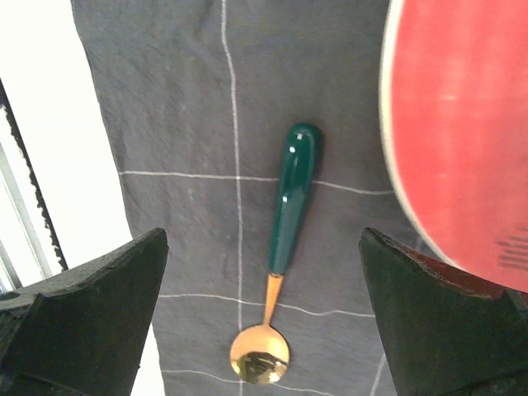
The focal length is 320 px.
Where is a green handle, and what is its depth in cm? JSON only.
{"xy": [303, 140], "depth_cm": 14.3}
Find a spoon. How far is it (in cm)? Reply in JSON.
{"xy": [259, 355], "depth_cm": 22.0}
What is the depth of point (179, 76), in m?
0.145
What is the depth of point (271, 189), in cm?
16.6
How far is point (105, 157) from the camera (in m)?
0.172
